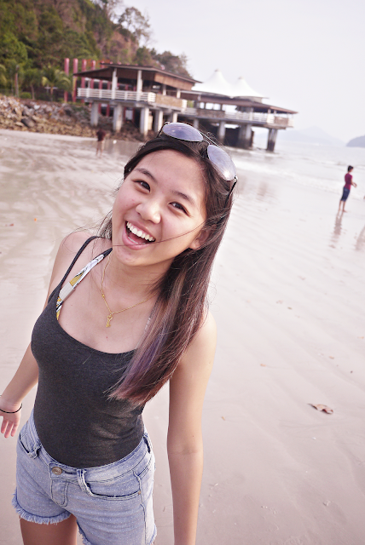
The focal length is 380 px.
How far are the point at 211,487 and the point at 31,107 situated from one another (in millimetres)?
32278

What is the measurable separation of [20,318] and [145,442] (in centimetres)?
280

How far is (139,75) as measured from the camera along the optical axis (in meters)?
33.4

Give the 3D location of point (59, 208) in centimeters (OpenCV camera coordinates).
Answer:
(-245, -128, 756)

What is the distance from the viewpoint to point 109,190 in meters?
9.79

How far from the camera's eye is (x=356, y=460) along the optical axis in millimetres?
2771

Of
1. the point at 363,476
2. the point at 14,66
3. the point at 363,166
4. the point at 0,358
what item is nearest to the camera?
the point at 363,476

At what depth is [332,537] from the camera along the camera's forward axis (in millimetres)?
2197

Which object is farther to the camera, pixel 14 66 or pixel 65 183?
pixel 14 66

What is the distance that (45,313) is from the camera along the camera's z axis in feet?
4.59

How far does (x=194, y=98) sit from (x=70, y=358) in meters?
48.6

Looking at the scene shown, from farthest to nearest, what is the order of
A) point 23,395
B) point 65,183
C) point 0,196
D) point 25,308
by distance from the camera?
point 65,183
point 0,196
point 25,308
point 23,395

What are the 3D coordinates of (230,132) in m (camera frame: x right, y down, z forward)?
(5.83, -16.97, 45.91)

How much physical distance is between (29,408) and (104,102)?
35.0 m

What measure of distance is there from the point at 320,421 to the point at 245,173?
18227 mm

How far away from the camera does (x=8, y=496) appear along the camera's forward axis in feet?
7.06

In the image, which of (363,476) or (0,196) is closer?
(363,476)

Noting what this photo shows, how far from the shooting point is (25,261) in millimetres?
5074

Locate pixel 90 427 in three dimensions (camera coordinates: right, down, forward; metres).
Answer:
(-0.32, 0.53, 1.31)

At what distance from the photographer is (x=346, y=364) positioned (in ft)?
12.6

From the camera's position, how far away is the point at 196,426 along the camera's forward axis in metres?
1.37

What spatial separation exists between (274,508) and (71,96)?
138 ft

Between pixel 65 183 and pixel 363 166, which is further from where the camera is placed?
pixel 363 166
